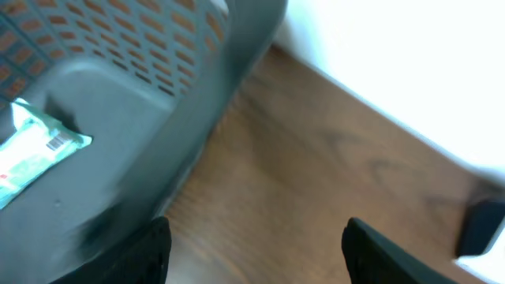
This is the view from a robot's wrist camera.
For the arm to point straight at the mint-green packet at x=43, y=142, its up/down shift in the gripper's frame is 2.2 in down.
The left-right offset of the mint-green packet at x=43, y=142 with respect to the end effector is 9.5 in left.
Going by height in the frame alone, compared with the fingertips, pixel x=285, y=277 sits lower.
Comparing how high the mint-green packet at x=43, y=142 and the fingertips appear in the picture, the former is higher.
